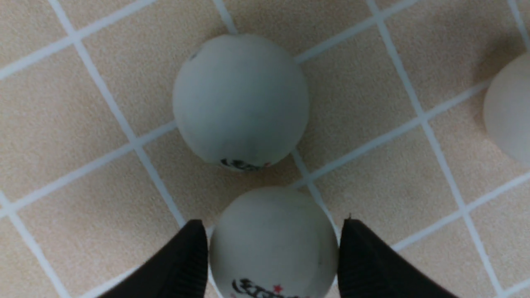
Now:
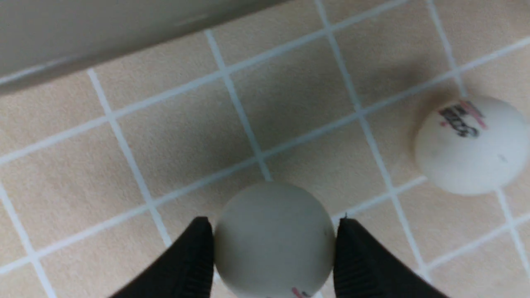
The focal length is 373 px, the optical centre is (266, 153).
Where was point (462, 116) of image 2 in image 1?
out of view
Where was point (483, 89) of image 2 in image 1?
out of view
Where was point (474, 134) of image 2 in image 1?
out of view
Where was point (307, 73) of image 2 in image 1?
out of view
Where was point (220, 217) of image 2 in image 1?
moved
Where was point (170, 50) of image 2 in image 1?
out of view
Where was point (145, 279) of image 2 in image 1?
on the gripper
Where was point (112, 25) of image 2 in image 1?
out of view
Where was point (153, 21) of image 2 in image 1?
out of view
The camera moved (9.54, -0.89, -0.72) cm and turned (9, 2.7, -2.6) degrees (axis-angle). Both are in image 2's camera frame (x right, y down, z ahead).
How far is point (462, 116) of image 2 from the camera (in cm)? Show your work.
Same point in image 1: out of view, so can't triangulate
Estimated depth ≈ 13.6 cm
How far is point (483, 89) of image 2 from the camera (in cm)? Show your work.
Same point in image 1: out of view, so can't triangulate
Estimated depth ≈ 17.0 cm
